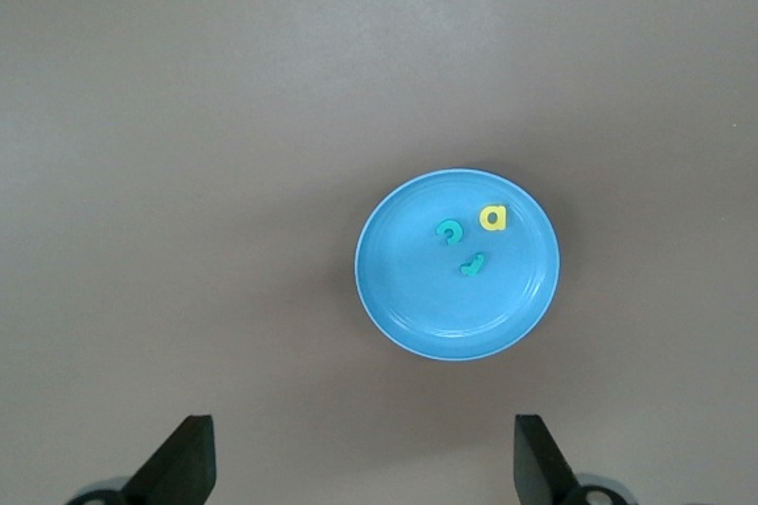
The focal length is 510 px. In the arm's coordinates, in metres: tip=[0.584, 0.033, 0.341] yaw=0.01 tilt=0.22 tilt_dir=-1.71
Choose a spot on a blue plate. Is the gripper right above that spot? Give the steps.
Blue plate: pixel (460, 261)
Where the gripper would land: (398, 194)
Offset right in the picture ~ 0.060 m
Offset up in the picture ~ -0.073 m
Picture right, in the arm's axes = (cos(yaw), sin(yaw)) = (cos(0.01), sin(0.01)) = (1.000, 0.010)
Picture up, in the arm's axes = (-sin(yaw), cos(yaw)) = (-0.010, 1.000)
Move = offset right * picture right + offset up * picture up = 0.060 * (1.000, 0.010) + (-0.073) * (-0.010, 1.000) = (0.061, -0.072) m
Goal = tip + move = (0.584, 0.033) + (0.061, -0.072) = (0.645, -0.039) m
Distance to move = sqrt(0.061**2 + (-0.072)**2) = 0.094 m
Lined up (within 0.02 m)? 0.094 >= 0.02, so no
